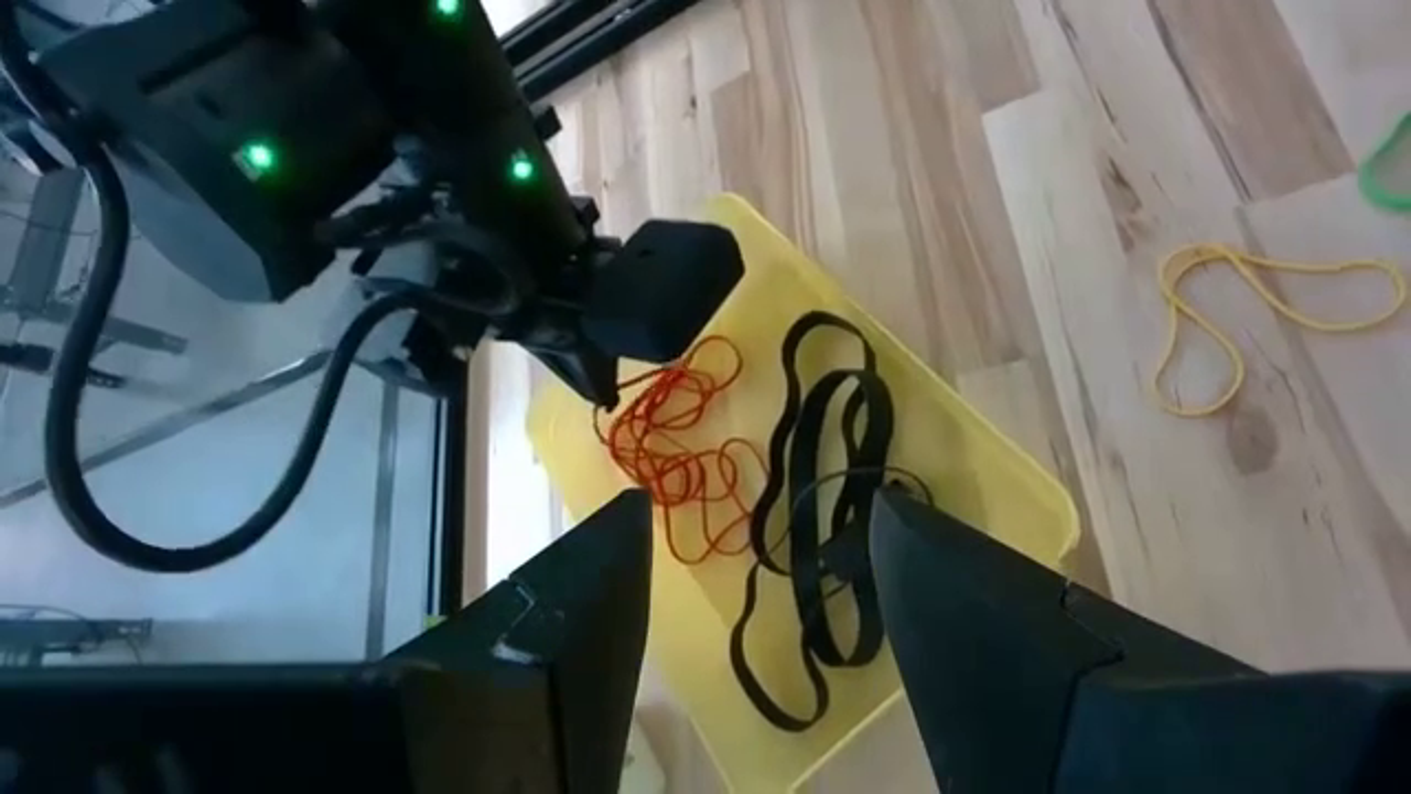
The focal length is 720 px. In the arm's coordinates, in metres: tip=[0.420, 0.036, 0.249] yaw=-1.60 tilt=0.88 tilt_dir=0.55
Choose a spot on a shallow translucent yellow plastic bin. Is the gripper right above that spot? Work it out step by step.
Shallow translucent yellow plastic bin: at (993, 486)
Spot straight below the gripper: (1057, 617)
Offset right in the image ≈ -0.020 m
Offset up in the image ≈ 0.061 m
Image right, in the arm's axes = (cos(yaw), sin(yaw)) = (cos(-1.60), sin(-1.60)) = (-0.029, -1.000)
Image up, in the arm's axes = (-sin(yaw), cos(yaw)) = (1.000, -0.029)
Move = offset right × image right + offset up × image up = -0.020 × (-0.029, -1.000) + 0.061 × (1.000, -0.029) = (0.062, 0.018) m
Target = tip + move = (0.420, 0.036) + (0.062, 0.018) = (0.482, 0.054) m
Distance to move = √(0.062² + 0.018²) = 0.065 m
Lined up (within 0.02 m)? 0.065 ≥ 0.02, so no
